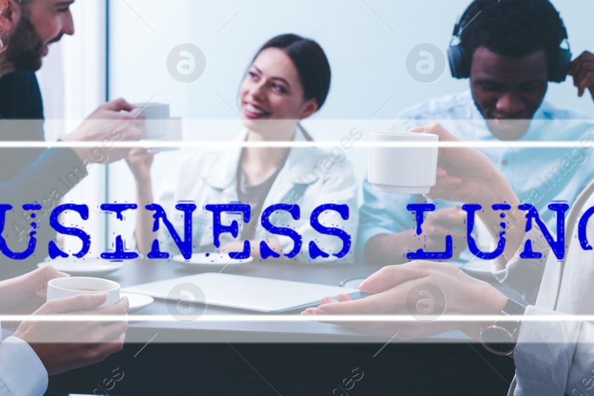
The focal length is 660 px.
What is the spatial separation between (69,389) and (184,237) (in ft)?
3.91

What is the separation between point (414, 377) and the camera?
1011mm

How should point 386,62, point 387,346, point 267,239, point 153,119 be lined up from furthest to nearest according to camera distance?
1. point 386,62
2. point 267,239
3. point 153,119
4. point 387,346

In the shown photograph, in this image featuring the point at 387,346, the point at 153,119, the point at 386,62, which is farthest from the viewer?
the point at 386,62

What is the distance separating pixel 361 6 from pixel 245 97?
601 millimetres

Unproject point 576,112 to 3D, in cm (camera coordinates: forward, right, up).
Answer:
(239, 103, 31)

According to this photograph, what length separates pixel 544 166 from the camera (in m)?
2.33

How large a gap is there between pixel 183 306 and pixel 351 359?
1.03 ft

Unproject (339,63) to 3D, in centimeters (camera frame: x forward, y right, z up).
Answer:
(250, 16, 51)

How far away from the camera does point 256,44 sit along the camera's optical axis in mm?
2560

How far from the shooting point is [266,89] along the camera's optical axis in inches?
88.0

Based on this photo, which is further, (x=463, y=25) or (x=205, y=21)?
(x=205, y=21)

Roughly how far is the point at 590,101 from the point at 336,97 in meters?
0.94

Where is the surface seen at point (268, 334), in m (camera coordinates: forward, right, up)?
(1.01, -0.04, -0.21)

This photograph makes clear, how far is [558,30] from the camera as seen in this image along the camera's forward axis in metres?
2.02

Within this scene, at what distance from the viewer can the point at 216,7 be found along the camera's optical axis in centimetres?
257

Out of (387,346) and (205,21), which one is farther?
(205,21)

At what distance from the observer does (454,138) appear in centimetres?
125

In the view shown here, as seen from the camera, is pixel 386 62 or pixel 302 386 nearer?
pixel 302 386

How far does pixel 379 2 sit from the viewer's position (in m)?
2.45

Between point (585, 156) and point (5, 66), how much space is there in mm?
1962

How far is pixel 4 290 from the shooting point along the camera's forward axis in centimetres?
110

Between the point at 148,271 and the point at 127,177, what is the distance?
134 cm
